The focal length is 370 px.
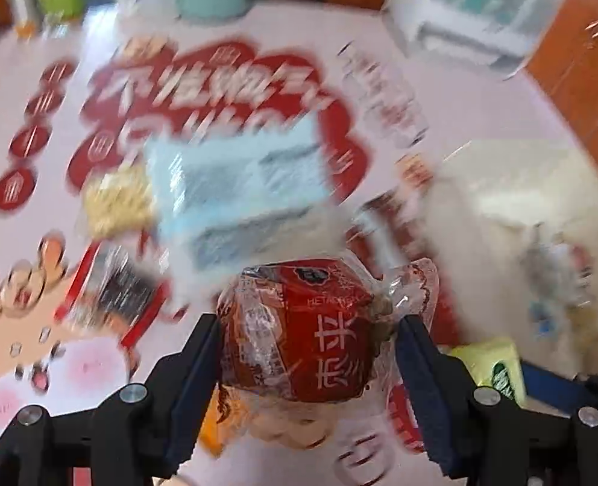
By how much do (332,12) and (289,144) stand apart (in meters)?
0.451

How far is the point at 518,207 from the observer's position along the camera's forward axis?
0.393 m

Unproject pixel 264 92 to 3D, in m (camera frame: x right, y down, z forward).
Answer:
(-0.042, -0.180, 0.418)

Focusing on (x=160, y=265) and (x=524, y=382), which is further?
(x=160, y=265)

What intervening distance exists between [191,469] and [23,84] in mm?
499

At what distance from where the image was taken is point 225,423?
0.233m

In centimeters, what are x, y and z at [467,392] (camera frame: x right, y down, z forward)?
(3.8, 3.4, 7.3)

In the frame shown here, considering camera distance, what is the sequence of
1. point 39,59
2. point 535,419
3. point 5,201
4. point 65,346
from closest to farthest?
point 535,419
point 65,346
point 5,201
point 39,59

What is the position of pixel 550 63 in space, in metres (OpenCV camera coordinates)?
(1.440, -1.015, 1.581)

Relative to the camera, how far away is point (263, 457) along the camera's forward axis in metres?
0.228

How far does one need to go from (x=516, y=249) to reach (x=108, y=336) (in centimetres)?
40.4

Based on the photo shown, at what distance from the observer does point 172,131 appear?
36.1cm

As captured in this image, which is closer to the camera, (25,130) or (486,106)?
(25,130)

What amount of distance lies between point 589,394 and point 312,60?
0.492 metres

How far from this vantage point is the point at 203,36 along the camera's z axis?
1.533ft

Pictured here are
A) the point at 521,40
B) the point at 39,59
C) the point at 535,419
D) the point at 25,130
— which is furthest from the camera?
the point at 521,40

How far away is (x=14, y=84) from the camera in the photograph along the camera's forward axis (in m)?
0.364

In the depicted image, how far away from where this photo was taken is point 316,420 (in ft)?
0.815

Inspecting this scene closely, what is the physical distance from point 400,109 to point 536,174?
19.5 cm

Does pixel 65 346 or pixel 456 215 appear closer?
pixel 65 346

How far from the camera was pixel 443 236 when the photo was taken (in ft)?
1.065

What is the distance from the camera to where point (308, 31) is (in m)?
0.518

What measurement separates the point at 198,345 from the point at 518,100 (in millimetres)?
678
